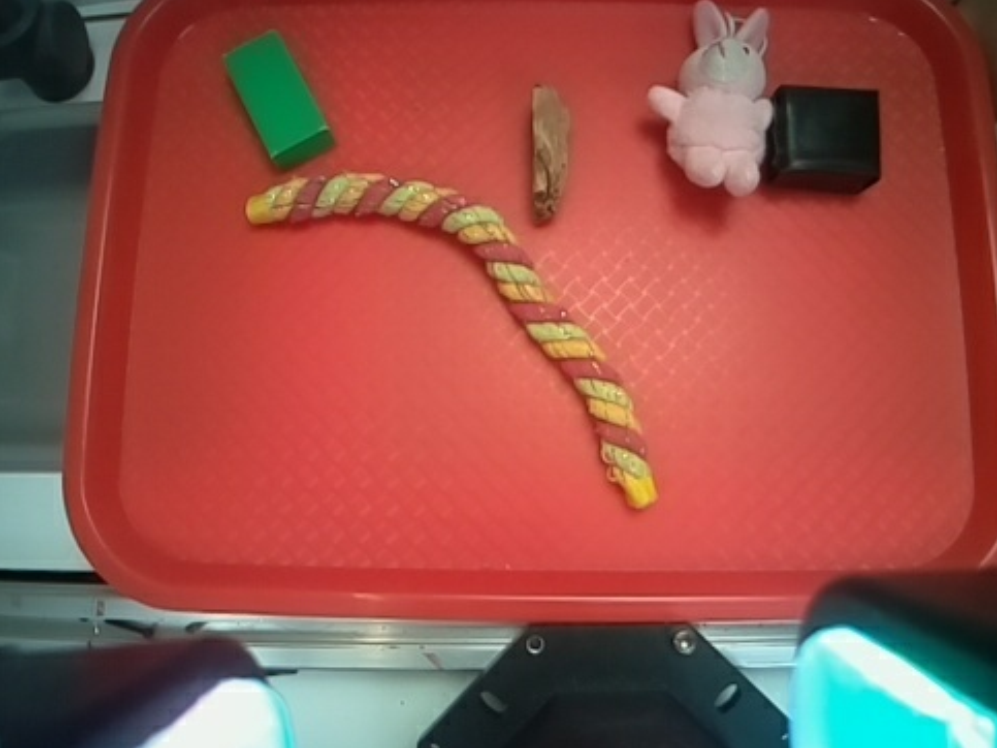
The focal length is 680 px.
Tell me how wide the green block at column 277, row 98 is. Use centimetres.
Best guess: 2.9 centimetres.
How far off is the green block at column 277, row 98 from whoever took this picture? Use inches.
It's 11.7 inches away.
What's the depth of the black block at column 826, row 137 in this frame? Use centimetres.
Close to 28.5 centimetres.
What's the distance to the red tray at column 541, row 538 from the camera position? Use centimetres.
Somewhere near 28.6 centimetres.
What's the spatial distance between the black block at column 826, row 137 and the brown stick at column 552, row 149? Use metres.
roughly 0.117 metres
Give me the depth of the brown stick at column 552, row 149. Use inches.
Maybe 11.2 inches.
